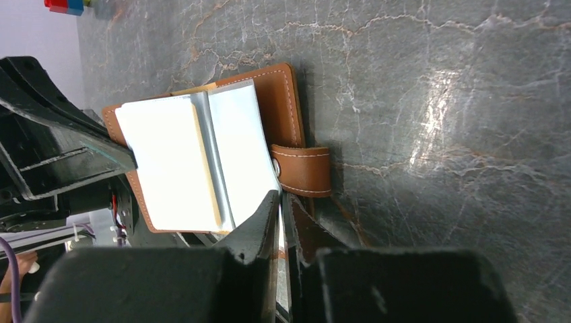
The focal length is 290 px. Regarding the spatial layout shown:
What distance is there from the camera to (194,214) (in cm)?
20.2

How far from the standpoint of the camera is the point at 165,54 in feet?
0.833

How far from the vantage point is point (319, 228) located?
94 millimetres

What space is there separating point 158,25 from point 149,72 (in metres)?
0.051

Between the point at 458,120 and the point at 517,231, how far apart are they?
0.121 ft

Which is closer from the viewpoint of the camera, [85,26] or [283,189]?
[283,189]

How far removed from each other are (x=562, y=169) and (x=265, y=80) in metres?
0.116

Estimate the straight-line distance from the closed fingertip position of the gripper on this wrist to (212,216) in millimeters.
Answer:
69

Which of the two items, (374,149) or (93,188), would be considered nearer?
(374,149)

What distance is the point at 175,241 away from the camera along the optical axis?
0.990 feet

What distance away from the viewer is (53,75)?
1.901 feet

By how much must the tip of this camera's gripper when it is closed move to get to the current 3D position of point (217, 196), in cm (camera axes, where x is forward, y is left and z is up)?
(4.0, 4.2, -0.5)

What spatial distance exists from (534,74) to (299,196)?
97mm

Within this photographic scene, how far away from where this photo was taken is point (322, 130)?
0.135 m

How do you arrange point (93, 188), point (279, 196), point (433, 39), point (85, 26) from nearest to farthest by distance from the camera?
point (433, 39)
point (279, 196)
point (93, 188)
point (85, 26)

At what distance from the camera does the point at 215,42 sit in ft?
0.628

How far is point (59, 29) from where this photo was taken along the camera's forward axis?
1.834 ft

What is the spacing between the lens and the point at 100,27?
15.99 inches

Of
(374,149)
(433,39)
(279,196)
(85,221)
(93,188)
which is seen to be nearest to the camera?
(433,39)

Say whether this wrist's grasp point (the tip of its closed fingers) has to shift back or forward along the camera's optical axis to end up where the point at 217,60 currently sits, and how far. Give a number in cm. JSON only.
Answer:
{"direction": "forward", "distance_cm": 4.3}

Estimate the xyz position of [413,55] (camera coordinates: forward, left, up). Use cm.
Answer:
(10.0, -4.5, 3.7)

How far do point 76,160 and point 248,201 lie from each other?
13.9 cm

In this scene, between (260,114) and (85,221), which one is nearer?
(260,114)

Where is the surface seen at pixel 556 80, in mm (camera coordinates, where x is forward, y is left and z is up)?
(75, -70, 21)

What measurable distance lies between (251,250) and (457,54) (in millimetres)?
86

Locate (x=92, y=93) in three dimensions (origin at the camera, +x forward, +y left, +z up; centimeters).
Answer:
(51.0, 33.9, 12.3)

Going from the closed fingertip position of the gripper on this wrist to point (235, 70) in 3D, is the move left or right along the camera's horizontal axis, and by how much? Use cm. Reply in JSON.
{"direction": "left", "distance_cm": 2.9}
